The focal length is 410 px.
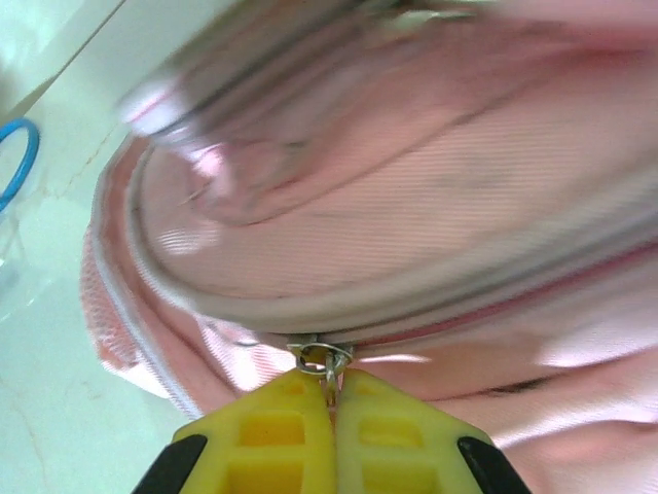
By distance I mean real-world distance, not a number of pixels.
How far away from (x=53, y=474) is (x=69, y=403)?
41mm

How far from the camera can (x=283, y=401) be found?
2.96 inches

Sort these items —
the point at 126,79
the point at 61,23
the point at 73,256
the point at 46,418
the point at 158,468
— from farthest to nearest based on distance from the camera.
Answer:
1. the point at 61,23
2. the point at 126,79
3. the point at 73,256
4. the point at 46,418
5. the point at 158,468

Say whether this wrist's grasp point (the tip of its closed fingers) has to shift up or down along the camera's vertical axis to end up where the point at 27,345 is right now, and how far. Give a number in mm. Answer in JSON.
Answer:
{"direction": "down", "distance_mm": 42}

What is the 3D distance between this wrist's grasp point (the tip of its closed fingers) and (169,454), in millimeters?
43

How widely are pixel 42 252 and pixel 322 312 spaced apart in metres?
0.352

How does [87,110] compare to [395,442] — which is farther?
[87,110]

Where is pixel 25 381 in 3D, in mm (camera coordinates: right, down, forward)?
(-219, 98, 291)

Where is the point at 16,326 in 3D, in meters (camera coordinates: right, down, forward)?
(-0.249, 0.064, 0.321)

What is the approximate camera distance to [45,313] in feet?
1.022

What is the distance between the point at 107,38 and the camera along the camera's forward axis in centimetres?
47.5

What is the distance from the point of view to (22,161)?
16.85 inches

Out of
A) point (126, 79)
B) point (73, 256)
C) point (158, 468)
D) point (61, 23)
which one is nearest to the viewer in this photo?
point (158, 468)

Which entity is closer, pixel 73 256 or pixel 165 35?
pixel 73 256

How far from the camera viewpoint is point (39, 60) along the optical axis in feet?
1.674

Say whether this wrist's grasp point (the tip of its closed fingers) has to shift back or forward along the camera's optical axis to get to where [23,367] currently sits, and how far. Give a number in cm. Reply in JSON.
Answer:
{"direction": "forward", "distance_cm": 20.4}

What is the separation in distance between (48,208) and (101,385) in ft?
0.669

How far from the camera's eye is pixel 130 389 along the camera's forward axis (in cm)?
24.5

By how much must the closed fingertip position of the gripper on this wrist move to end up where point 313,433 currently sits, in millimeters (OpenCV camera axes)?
(-4, -3, -29)

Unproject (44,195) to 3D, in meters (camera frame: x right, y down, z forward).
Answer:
(-0.273, -0.050, 0.386)

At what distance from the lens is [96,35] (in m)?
0.494

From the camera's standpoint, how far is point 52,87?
48.8 cm

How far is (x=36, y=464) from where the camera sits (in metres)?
0.255

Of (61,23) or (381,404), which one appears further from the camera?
(61,23)

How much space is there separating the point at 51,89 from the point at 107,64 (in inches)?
3.99

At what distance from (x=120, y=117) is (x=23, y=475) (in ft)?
0.977

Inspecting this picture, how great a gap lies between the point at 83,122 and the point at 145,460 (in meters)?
0.346
